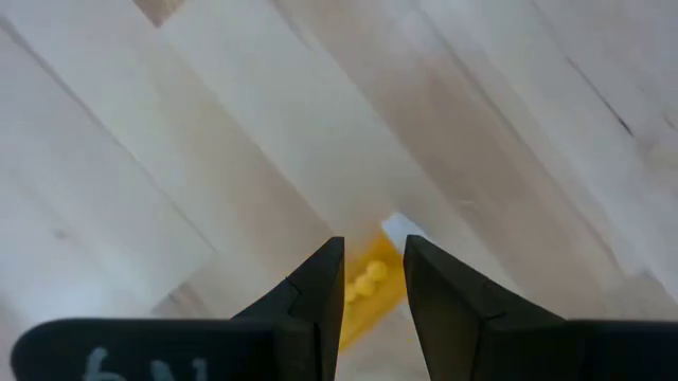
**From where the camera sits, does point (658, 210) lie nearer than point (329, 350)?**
No

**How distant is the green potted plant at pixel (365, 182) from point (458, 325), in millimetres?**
Green potted plant not visible

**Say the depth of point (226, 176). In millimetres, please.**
136 millimeters

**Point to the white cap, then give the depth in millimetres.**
(399, 224), 134 millimeters

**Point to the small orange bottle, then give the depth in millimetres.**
(364, 286), 138 millimeters

